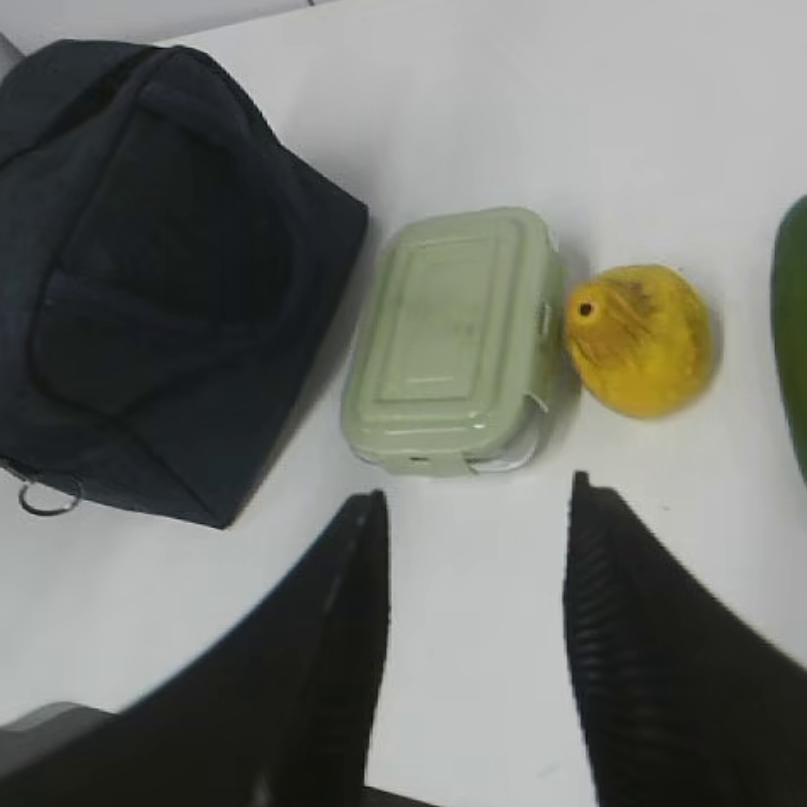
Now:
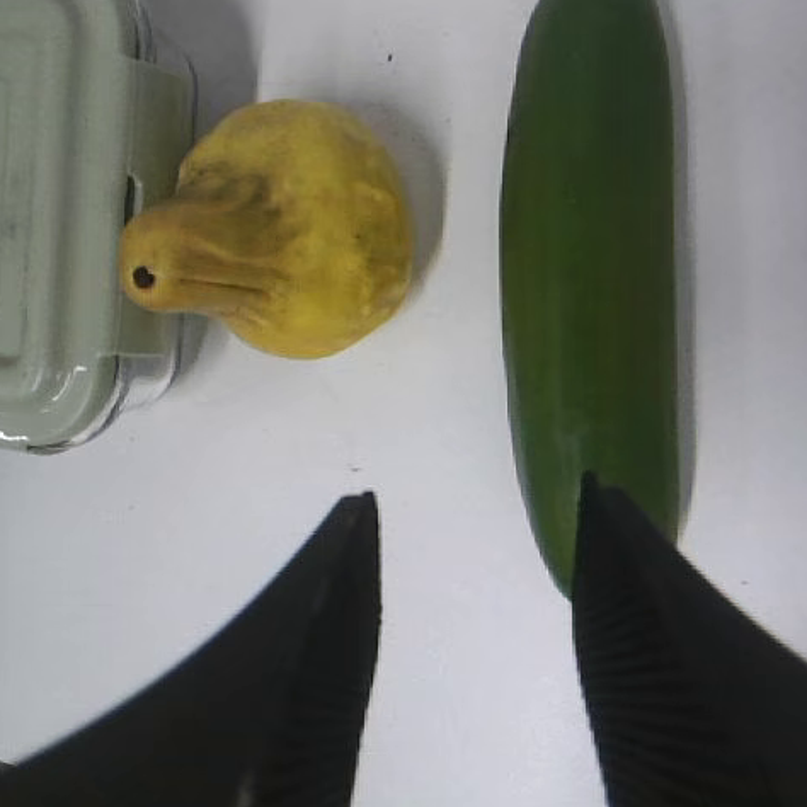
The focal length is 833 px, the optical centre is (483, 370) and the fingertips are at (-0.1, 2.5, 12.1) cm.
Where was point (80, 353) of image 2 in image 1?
[510, 392]
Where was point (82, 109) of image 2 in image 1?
[521, 269]
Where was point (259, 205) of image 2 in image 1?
[637, 292]
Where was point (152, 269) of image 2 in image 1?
[592, 303]
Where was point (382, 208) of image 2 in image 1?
[698, 313]
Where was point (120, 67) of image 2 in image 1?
[544, 249]
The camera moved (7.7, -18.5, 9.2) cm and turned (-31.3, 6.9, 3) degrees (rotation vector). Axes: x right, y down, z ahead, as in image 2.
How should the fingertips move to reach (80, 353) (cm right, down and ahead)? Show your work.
Same point in image 1: (510, 392)
Lens distortion: small
Without the rotation = (510, 392) rotated by (31.3, -6.9, -3) degrees = (391, -107)
Shift in y = -107 - 353 = -460 px
Pixels from centre = -107 - 370 = -477 px
Depth = (focal length × move down - pixels from centre × move ahead) / shift = (833 × (-18.5) - (-477) × 9.2) / (-460) = (-15410.5 - (-4388.4)) / (-460) = -11022.1 / (-460) = 24.0 cm
Right of the camera ≈ -11.4 cm
Down from the camera ≈ -0.5 cm
From the fingertips = (right, down, depth) - fingertips = (-11.4, -0.5, 24.0) - (-0.1, 2.5, 12.1) = (-11.3, -3.0, 11.9) cm
Between the fingers? no
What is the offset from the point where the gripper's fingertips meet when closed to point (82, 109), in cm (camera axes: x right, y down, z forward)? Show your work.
Same point in image 1: (521, 269)
Lens distortion: small
Without the rotation = (521, 269) rotated by (31.3, -6.9, -3) degrees = (393, -287)
Shift in y = -287 - 109 = -396 px
Pixels from centre = -287 - 370 = -657 px
Depth = (focal length × move down - pixels from centre × move ahead) / shift = (833 × (-18.5) - (-657) × 9.2) / (-396) = (-15410.5 - (-6044.4)) / (-396) = -9366.1 / (-396) = 23.7 cm
Right of the camera ≈ -11.2 cm
Down from the camera ≈ -7.3 cm
From the fingertips = (right, down, depth) - fingertips = (-11.2, -7.3, 23.7) - (-0.1, 2.5, 12.1) = (-11.1, -9.8, 11.6) cm
Between the fingers? no
